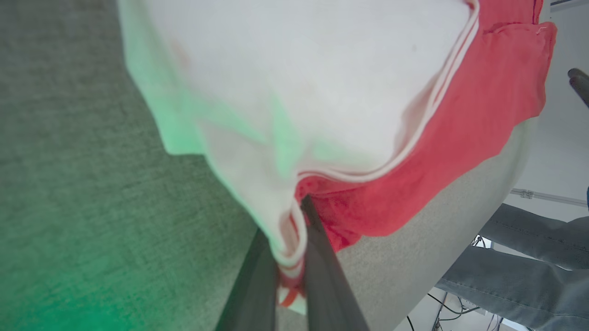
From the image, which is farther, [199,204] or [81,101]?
[199,204]

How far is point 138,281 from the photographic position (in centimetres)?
6.3

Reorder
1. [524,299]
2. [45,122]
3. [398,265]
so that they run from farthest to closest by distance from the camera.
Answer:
1. [524,299]
2. [398,265]
3. [45,122]

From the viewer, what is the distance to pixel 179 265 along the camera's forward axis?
70mm

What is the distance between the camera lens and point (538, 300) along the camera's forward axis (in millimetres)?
503

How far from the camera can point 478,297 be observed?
0.58 metres

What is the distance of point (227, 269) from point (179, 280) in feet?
0.05

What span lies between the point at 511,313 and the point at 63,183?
34.09 inches

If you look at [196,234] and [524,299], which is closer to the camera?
[196,234]

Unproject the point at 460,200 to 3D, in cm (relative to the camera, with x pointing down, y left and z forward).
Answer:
(2.4, -16.4, 21.8)

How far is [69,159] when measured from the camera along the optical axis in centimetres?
4.8

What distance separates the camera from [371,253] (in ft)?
0.45

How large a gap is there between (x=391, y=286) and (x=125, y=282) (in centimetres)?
17.1

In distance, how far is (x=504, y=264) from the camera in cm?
58.1

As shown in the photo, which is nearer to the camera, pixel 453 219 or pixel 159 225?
pixel 159 225

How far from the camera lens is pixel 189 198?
68mm

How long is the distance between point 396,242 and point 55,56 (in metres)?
0.18

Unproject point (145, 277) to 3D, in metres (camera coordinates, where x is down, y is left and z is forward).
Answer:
(0.030, 0.044, 0.064)

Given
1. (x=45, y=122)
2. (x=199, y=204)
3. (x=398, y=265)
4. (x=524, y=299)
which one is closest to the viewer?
(x=45, y=122)

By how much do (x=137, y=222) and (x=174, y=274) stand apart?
2.1 cm

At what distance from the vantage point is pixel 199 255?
7.3 centimetres

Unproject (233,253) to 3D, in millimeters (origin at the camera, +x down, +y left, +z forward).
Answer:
(28, 22, 81)
